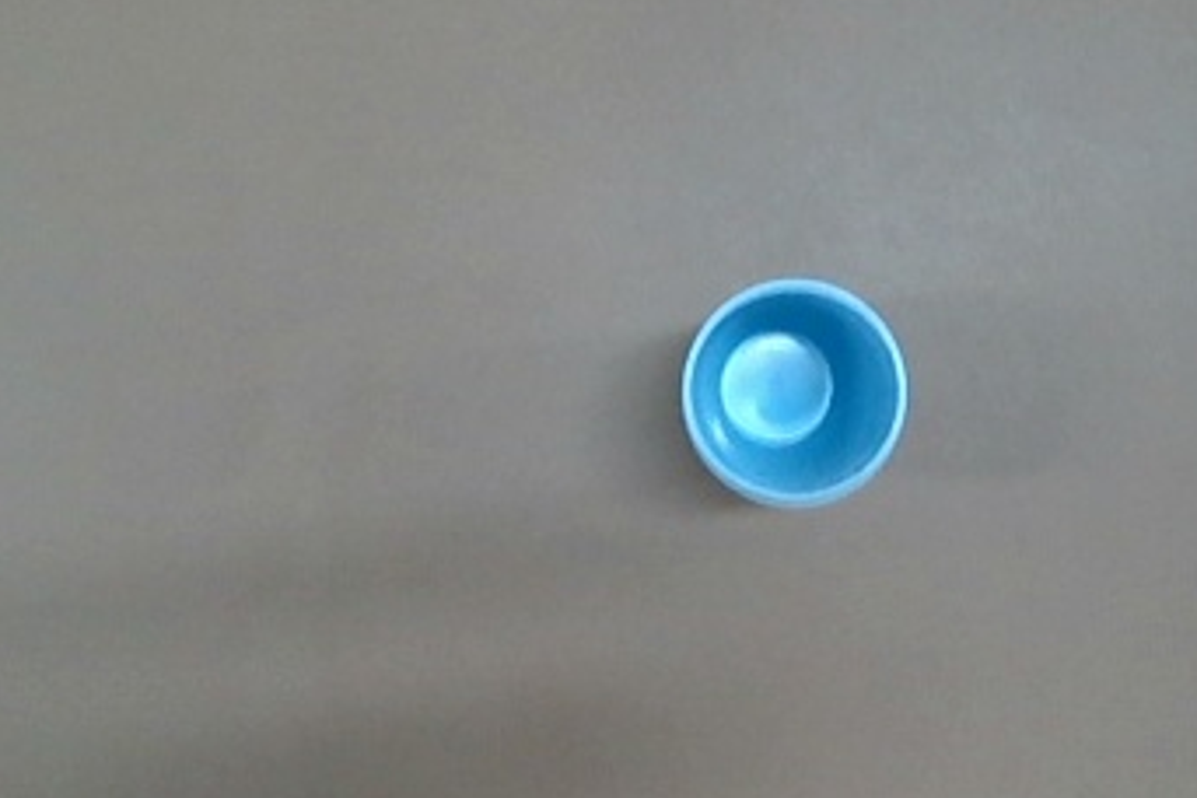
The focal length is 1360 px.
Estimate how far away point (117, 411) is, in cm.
58.9
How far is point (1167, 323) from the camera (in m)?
0.576
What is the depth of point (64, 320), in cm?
58.6
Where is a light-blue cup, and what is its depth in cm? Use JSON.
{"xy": [796, 379], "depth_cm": 57.7}
